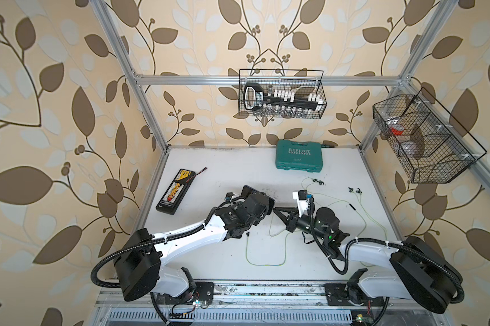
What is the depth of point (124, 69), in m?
0.889
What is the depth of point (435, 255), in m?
0.460
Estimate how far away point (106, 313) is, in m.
0.719
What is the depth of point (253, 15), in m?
0.765
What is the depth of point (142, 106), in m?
1.027
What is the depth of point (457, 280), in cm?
43.7
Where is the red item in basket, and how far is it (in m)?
(397, 129), 0.822 m
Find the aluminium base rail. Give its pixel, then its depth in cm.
(336, 301), 73.7 cm
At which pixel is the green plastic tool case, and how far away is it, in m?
(308, 157), 1.127 m
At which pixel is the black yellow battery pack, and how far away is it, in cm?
(170, 201), 95.7 cm
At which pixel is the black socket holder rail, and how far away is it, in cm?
(276, 101), 84.8 cm
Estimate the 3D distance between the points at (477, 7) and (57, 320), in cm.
158.9
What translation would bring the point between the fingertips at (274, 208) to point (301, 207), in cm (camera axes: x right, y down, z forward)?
8.9, -1.7, -6.9
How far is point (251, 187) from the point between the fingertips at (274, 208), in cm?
12.1
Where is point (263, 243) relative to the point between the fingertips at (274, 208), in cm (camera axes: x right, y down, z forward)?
-3.8, 16.0, 7.8
